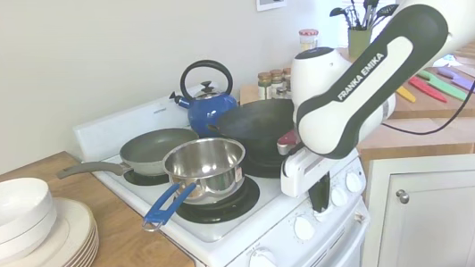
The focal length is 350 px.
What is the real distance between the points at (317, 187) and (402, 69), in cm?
36.2
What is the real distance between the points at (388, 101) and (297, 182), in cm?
21.1
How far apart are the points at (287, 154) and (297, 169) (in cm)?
3.1
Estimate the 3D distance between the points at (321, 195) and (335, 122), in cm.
29.3
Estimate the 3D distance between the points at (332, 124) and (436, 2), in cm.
19.0
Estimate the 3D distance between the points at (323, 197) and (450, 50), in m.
0.419
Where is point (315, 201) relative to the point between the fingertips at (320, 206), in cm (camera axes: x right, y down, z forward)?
-1.3, -1.6, -1.7
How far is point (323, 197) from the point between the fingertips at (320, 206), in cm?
3.4
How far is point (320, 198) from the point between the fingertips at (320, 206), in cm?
4.2
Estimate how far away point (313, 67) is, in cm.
57.9
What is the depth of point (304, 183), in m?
0.652
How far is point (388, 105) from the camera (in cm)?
54.4
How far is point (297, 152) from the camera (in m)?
0.639
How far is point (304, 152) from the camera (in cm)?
64.7
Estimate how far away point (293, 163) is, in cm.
62.6
